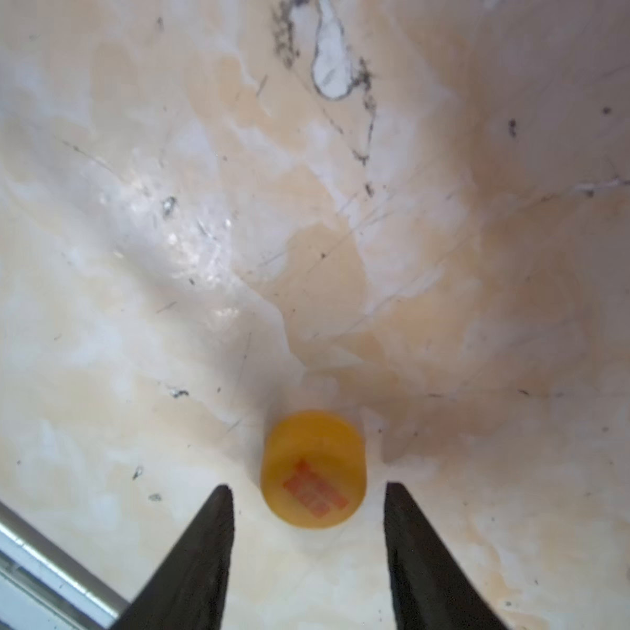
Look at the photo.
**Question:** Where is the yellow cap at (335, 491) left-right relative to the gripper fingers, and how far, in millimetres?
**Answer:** 6 mm right

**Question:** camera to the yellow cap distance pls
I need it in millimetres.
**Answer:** Roughly 89 mm

